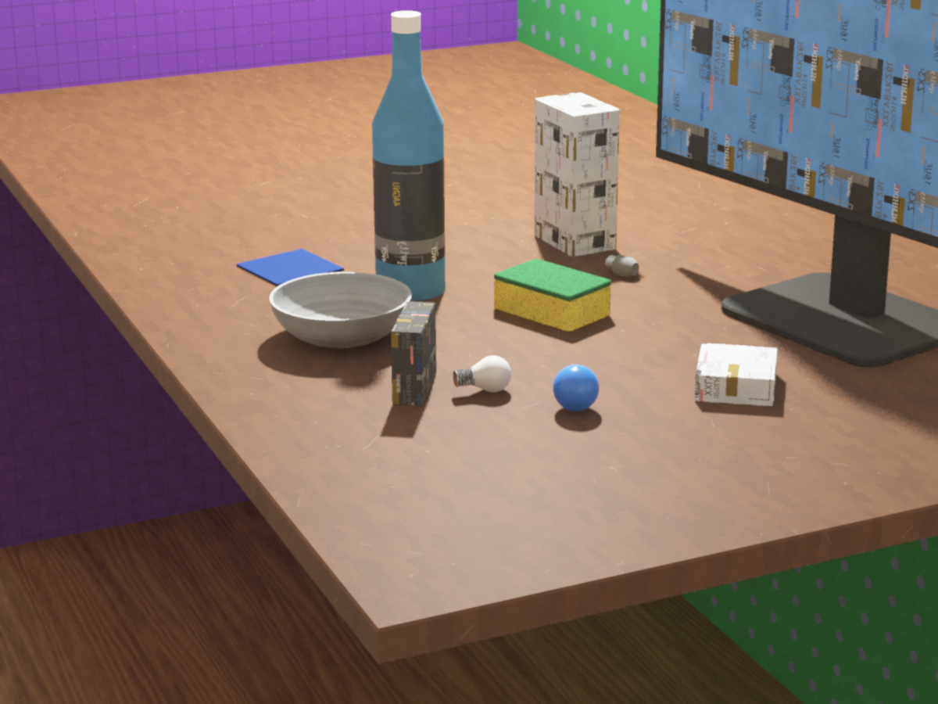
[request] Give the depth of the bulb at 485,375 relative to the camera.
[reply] I'd estimate 5.9 ft.
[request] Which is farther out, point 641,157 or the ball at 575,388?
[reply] Point 641,157 is further.
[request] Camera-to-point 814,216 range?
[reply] It's roughly 7.7 ft from the lens.
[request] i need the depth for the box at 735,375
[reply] The camera is 5.9 ft from the box at 735,375.
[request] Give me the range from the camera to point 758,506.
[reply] Looks like 5.3 ft.
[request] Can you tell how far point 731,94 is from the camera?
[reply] Maybe 6.7 ft.
